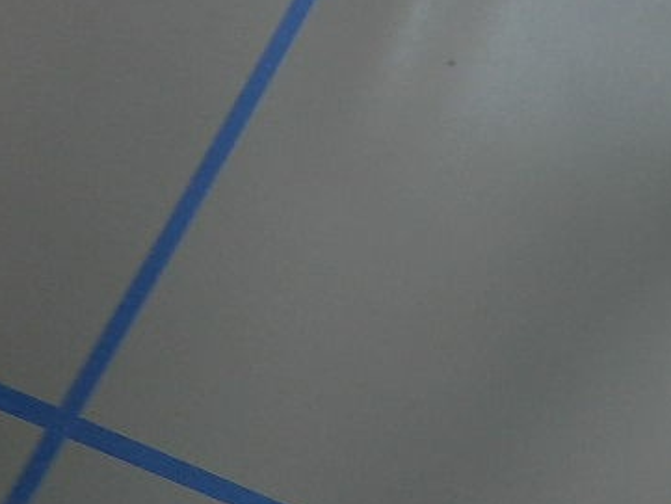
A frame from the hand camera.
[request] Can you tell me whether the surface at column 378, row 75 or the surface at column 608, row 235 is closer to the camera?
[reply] surface at column 378, row 75
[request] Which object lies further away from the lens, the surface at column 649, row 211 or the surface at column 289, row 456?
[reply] surface at column 649, row 211
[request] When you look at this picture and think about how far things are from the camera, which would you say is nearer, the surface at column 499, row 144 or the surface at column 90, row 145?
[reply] surface at column 90, row 145
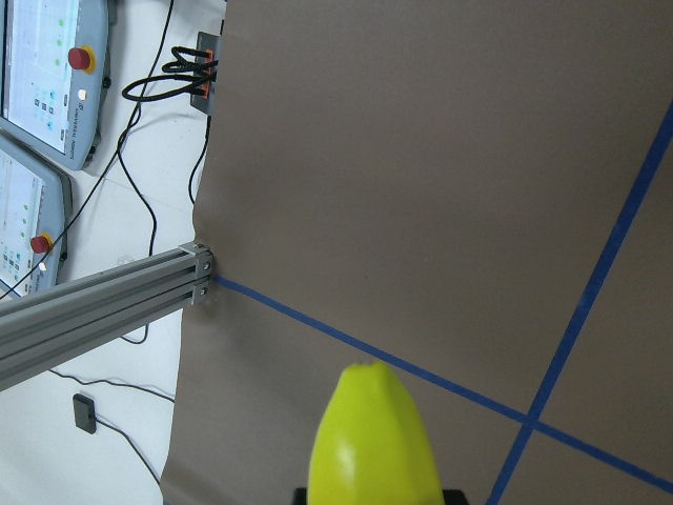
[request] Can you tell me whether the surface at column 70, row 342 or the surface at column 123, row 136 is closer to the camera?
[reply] surface at column 70, row 342
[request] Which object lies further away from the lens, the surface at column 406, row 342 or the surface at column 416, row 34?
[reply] surface at column 406, row 342
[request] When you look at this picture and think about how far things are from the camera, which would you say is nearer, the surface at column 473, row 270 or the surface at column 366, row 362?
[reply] surface at column 473, row 270
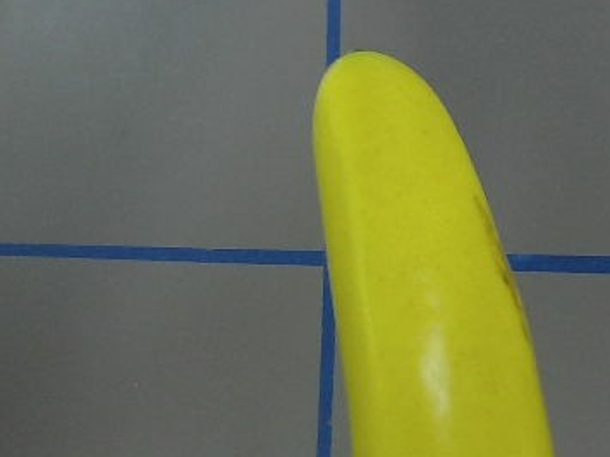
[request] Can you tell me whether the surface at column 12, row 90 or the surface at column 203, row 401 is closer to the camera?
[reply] surface at column 203, row 401
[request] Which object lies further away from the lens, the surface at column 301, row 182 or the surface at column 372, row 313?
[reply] surface at column 301, row 182
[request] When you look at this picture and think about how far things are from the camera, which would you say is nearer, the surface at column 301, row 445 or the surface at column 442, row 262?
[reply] surface at column 442, row 262
